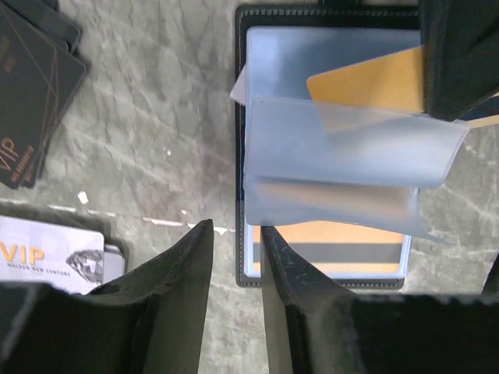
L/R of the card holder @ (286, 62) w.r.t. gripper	right
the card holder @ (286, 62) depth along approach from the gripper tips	0.071 m
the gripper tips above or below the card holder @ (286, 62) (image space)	below
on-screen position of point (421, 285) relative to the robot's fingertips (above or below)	below
